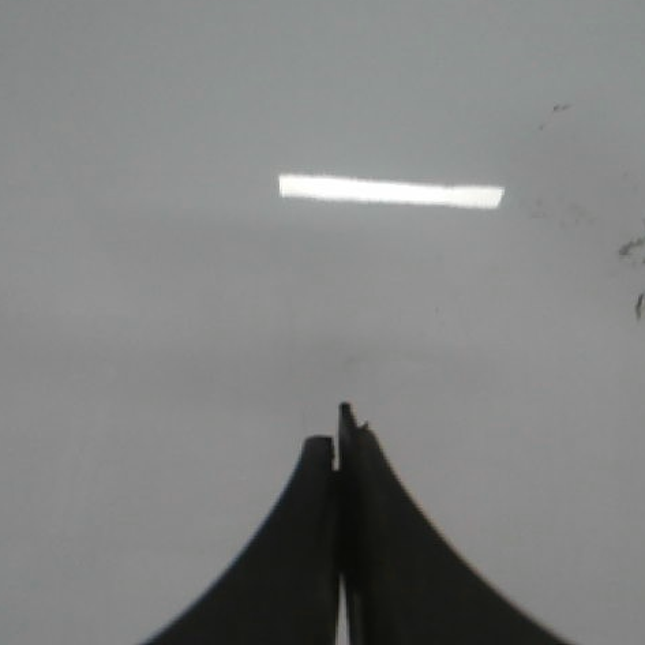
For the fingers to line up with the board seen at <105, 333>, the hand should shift 13 centimetres left.
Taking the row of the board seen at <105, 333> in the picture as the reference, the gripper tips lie below it.
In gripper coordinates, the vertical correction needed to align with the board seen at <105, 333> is 7 centimetres down.
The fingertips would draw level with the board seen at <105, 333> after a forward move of 24 centimetres.
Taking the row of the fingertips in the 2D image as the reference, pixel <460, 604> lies below it.
